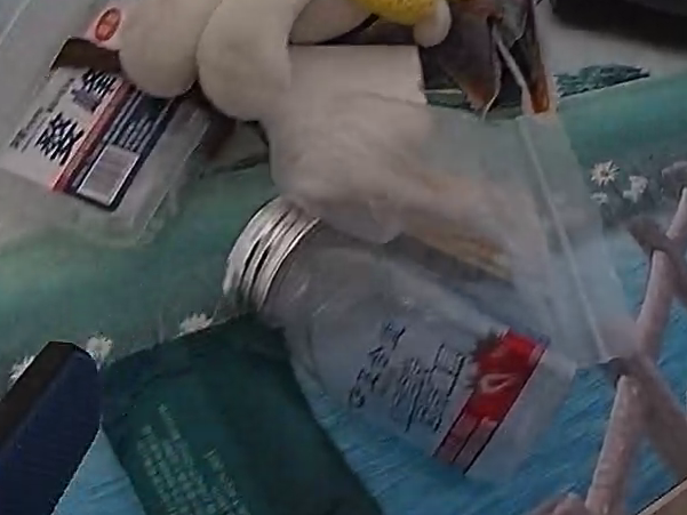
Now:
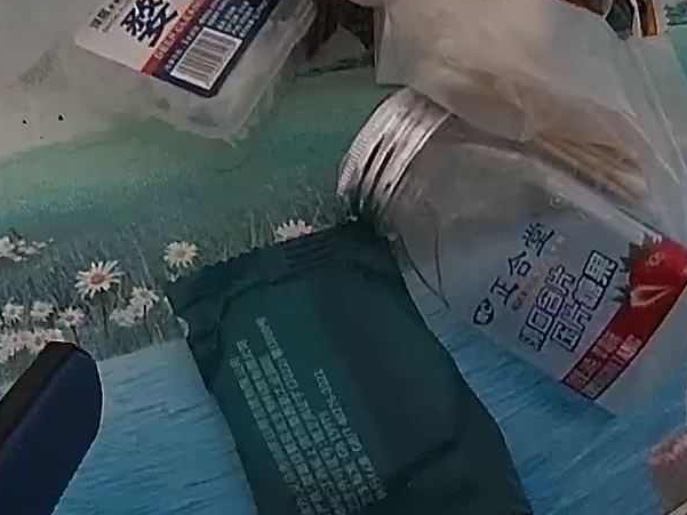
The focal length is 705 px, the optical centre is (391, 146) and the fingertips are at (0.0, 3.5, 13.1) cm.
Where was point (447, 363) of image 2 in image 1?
[326, 442]
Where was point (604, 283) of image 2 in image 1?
[455, 373]
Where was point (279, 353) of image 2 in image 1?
[178, 436]
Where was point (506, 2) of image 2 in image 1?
[363, 113]
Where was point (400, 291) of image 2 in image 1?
[288, 376]
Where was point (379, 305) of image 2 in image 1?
[266, 391]
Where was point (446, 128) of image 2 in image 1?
[313, 233]
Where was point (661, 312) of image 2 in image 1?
[510, 397]
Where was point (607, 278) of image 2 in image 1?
[457, 368]
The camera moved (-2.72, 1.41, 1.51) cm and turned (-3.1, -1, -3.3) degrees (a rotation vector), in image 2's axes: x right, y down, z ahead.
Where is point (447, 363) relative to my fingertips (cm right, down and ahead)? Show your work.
Same point in image 1: (326, 442)
Lens distortion: significant, but it mostly cancels in the depth
With the camera's turn undone = (326, 442) rotated by (3.1, 1, 3.3) degrees = (324, 394)
Shift in x = 324 - 447 = -123 px
Pixels from centre = 324 - 391 = -67 px
Depth = (focal length * move right - pixels from centre * move ahead) / shift = (705 * (-2.72) - (-67) * 1.51) / (-123) = (-1917.6 - (-101.17)) / (-123) = -1816.43 / (-123) = 14.8 cm
Right of the camera = (x - centre x) * depth / focal length = (447 - 391) * 14.8 / 705 = 1.2 cm
Down from the camera = (y - centre y) * depth / focal length = (363 - 146) * 14.8 / 705 = 4.6 cm
Offset = (right, down, depth) - fingertips = (1.2, 4.6, 14.8) - (0.0, 3.5, 13.1) = (1.2, 1.1, 1.7) cm
Is that point where the fingertips would close? maybe
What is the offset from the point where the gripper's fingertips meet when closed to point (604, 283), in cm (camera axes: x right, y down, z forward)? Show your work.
Same point in image 1: (455, 373)
Lens distortion: small
With the camera's turn undone = (455, 373) rotated by (3.1, 1, 3.3) degrees = (454, 336)
Shift in x = 454 - 604 = -150 px
Pixels from centre = 454 - 391 = 63 px
Depth = (focal length * move right - pixels from centre * move ahead) / shift = (705 * (-2.72) - 63 * 1.51) / (-150) = (-1917.6 - 95.13) / (-150) = -2012.73 / (-150) = 13.4 cm
Right of the camera ~ 4.3 cm
Down from the camera ~ 2.8 cm
Offset = (right, down, depth) - fingertips = (4.3, 2.8, 13.4) - (0.0, 3.5, 13.1) = (4.3, -0.7, 0.3) cm
Is that point where the fingertips would close? maybe
